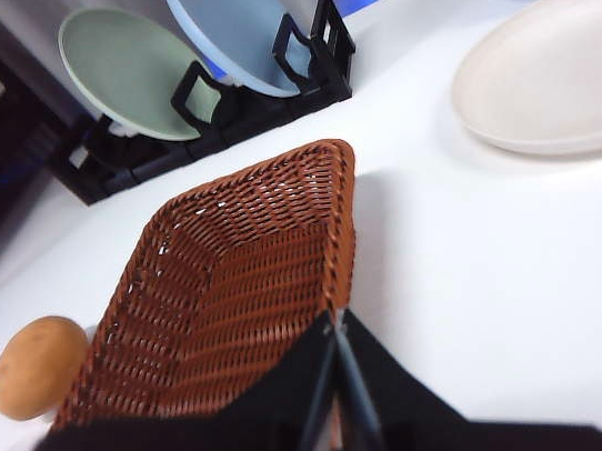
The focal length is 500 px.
Question: Compared with the spot now at the image centre, does the potato slip out of the picture later or earlier when the camera turns right?
Answer: Earlier

Question: Which side edge of the frame is the white plate seen at [580, 74] closest to: right or left?
Answer: Right

